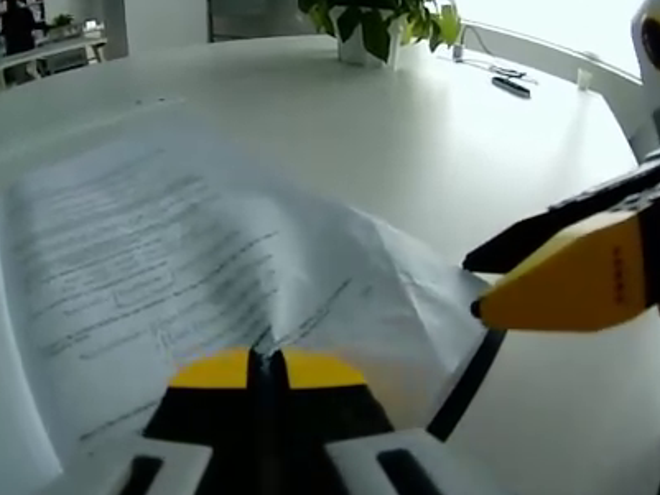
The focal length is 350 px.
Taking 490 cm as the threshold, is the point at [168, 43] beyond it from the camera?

Nope

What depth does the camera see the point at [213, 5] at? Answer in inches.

About 108.2 in from the camera.

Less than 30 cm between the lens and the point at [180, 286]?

Yep

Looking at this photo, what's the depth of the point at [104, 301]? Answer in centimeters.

Approximately 12.9 cm.

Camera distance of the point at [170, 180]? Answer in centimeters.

21.9 cm.

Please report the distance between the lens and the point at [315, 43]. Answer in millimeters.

949 mm or so.

